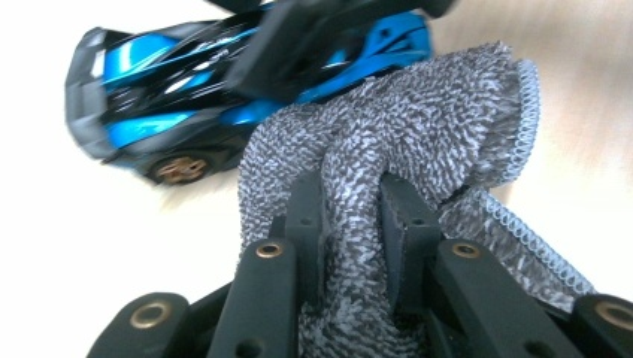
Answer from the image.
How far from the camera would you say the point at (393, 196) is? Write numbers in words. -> seven centimetres
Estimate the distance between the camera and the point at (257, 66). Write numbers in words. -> ten centimetres
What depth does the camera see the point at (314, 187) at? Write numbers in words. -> eight centimetres
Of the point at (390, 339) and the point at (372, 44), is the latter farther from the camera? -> yes
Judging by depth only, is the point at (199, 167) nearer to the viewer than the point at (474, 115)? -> no
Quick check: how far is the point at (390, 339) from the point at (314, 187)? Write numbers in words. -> four centimetres
